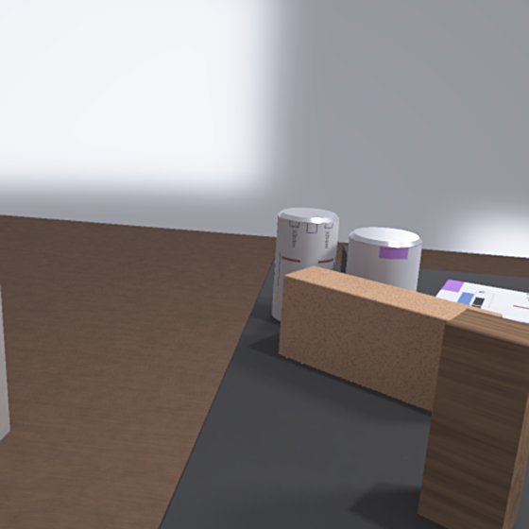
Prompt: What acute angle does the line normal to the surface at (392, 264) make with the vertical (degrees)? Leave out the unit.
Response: 90

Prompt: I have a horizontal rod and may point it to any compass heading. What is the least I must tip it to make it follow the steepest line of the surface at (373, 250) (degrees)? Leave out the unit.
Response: 90

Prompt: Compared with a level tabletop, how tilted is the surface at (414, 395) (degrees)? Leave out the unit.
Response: 90

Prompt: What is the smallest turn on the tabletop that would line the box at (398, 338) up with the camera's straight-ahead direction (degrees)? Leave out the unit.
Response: 52

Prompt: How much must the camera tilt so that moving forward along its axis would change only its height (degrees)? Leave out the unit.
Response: 74

